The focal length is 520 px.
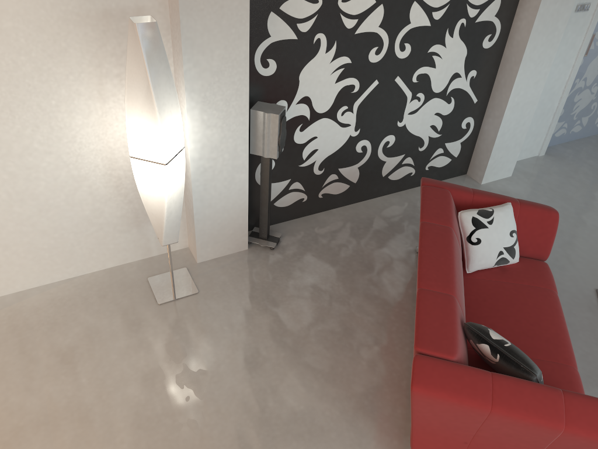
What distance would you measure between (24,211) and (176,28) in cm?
144

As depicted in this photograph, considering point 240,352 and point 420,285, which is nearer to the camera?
point 420,285

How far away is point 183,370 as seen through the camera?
303 centimetres

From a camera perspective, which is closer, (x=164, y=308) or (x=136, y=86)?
(x=136, y=86)

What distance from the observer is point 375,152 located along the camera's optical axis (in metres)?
4.28

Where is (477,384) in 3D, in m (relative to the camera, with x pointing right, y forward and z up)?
(0.77, 2.23, -0.69)

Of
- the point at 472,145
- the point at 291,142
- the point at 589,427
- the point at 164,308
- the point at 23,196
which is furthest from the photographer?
the point at 472,145

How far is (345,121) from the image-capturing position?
3946 mm

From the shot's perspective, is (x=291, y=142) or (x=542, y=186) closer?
(x=291, y=142)

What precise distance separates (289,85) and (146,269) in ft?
5.38

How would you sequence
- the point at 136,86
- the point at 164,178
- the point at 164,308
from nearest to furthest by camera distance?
the point at 136,86 < the point at 164,178 < the point at 164,308

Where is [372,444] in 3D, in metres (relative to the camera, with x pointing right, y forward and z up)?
(0.39, 2.74, -1.16)

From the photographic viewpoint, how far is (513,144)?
4.79 meters

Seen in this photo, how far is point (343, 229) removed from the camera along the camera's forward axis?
421 centimetres

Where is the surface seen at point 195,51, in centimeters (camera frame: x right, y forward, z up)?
(-58, 288, 96)

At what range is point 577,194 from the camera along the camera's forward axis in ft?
16.0

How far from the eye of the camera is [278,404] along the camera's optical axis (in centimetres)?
289

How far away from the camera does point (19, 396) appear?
2.83 m

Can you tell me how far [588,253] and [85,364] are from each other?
3.80 metres

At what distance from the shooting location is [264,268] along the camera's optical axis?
3783 mm

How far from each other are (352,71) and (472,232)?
1.43 m

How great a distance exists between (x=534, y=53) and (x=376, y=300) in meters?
2.44

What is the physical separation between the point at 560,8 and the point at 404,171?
1737 mm
